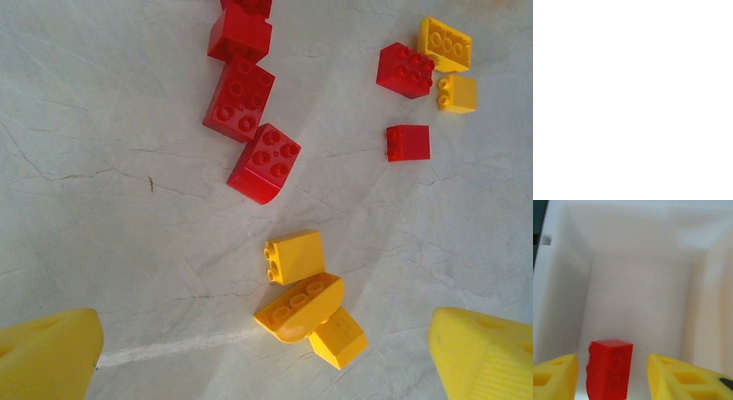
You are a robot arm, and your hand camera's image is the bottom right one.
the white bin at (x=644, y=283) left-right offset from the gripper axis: right 3cm
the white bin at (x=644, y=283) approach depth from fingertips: 8cm
